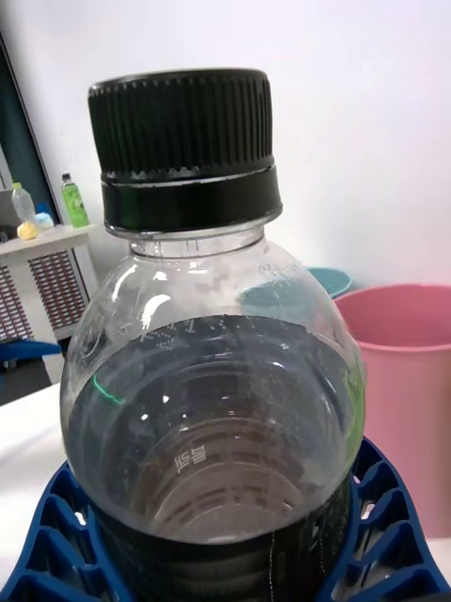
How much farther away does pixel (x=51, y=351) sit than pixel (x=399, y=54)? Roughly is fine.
The additional distance from the camera to pixel (x=51, y=351), beyond pixel (x=399, y=54), is 10 centimetres.
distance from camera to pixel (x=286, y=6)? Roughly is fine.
The distance from the camera to pixel (x=286, y=6) is 49 centimetres.
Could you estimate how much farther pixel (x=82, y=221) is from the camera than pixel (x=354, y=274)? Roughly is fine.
With pixel (x=354, y=274) set to zero depth, pixel (x=82, y=221) sits at 89 centimetres.
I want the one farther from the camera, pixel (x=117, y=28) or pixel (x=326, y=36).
Of pixel (x=117, y=28) and pixel (x=326, y=36), the one sitting further away is pixel (x=117, y=28).
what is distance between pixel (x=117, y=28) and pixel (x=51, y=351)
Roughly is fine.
Measured in 3D, the distance from pixel (x=117, y=28) to pixel (x=51, y=351) is 88 centimetres.
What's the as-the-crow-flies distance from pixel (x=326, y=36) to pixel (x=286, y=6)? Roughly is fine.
The vector from pixel (x=326, y=36) to pixel (x=286, y=6) has a length of 9 centimetres.
